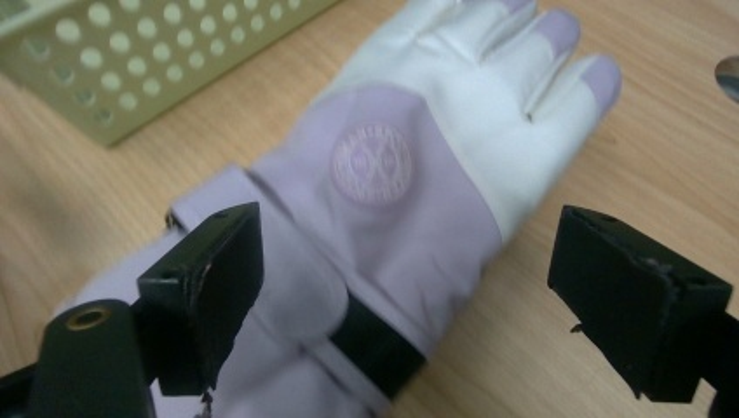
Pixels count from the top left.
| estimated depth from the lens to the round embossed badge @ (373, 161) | 5.0 in |
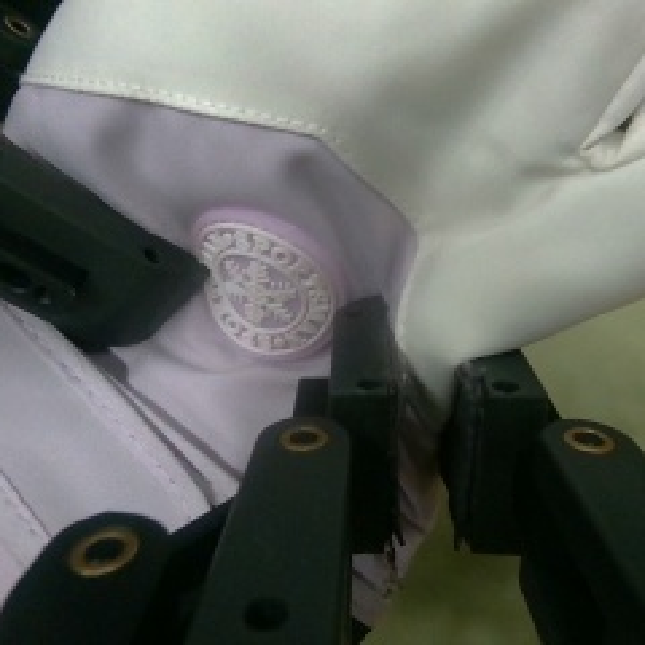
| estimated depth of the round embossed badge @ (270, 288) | 3.5 in |
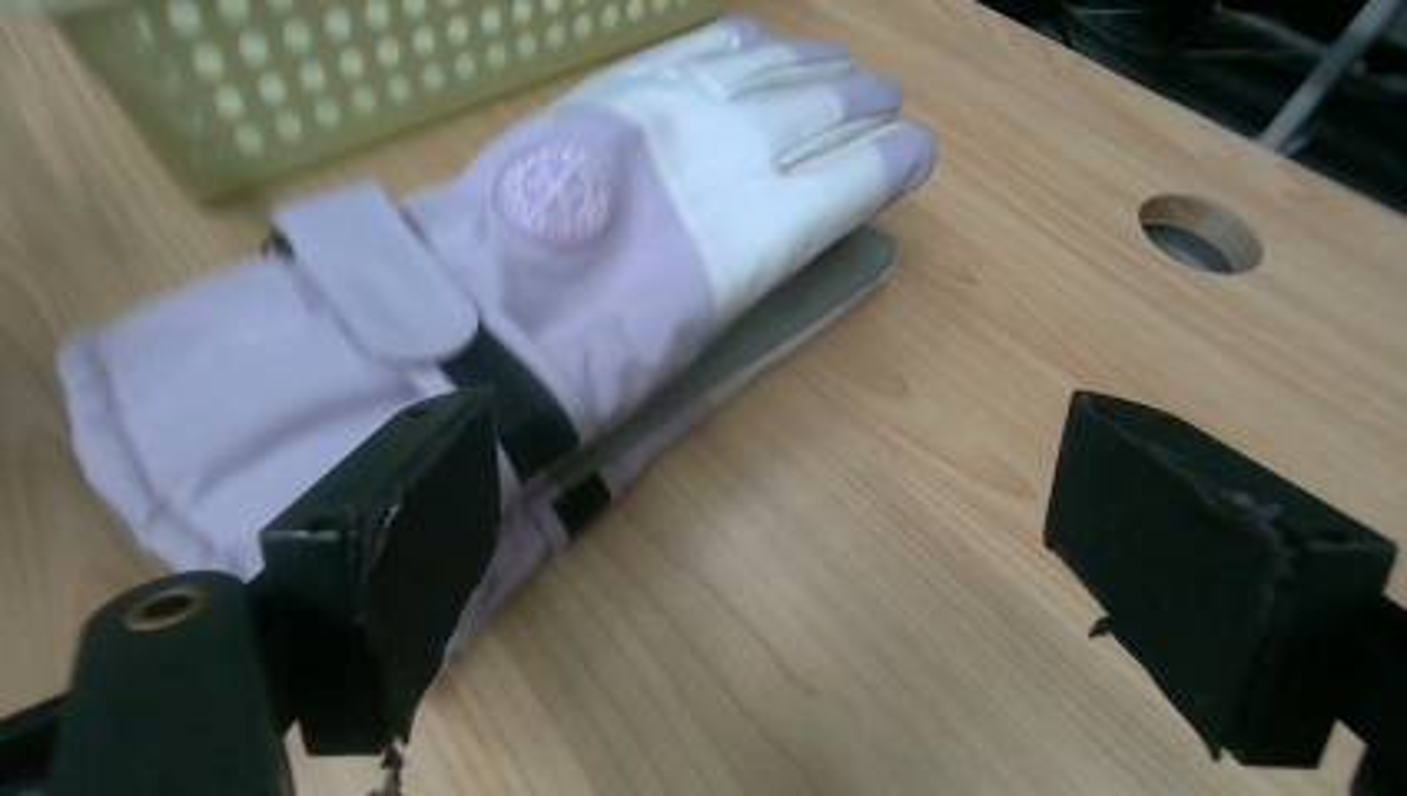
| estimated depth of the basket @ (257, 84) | 10.1 in |
